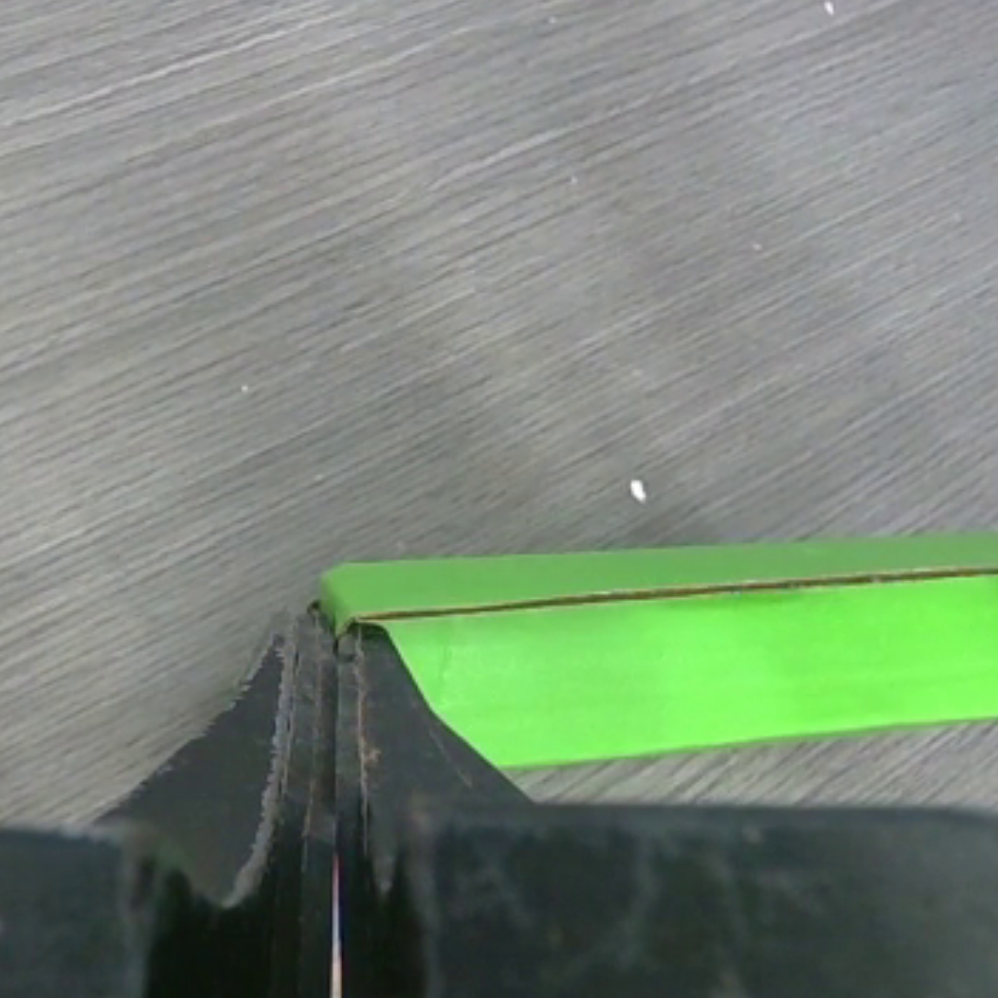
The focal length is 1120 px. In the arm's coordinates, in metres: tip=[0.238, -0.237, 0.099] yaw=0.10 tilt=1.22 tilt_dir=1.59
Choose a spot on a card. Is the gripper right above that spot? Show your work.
Card: pixel (726, 663)
Going straight down, the gripper lands at: (241, 739)
Gap right in the picture ≈ 0.060 m
Gap up in the picture ≈ 0.001 m
Picture right, in the arm's axes = (cos(yaw), sin(yaw)) = (cos(0.10), sin(0.10)) = (0.995, 0.100)
Picture up, in the arm's axes = (-sin(yaw), cos(yaw)) = (-0.100, 0.995)
Move = gap right * picture right + gap up * picture up = 0.060 * (0.995, 0.100) + 0.001 * (-0.100, 0.995) = (0.060, 0.007) m
Goal = tip + move = (0.238, -0.237) + (0.060, 0.007) = (0.298, -0.230) m
Length of the move = sqrt(0.060^2 + 0.007^2) = 0.060 m
Lined up (within 0.02 m)? 0.060 >= 0.02, so no
